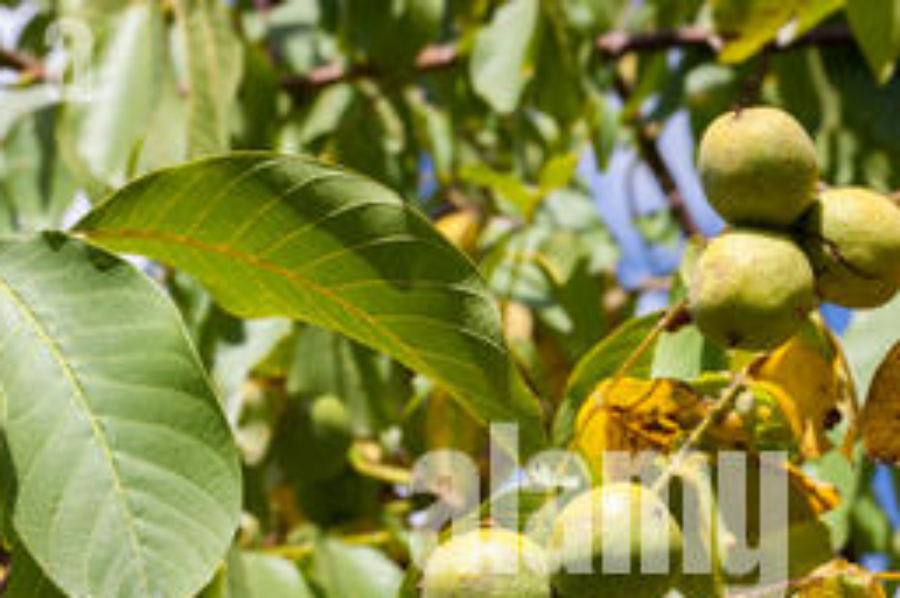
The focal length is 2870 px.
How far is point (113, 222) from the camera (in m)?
0.878
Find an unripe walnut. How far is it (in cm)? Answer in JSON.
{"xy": [758, 166], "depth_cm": 93.7}
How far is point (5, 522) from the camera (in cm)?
82.7
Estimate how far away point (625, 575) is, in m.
0.824
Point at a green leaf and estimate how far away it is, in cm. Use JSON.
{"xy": [327, 267], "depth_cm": 87.5}
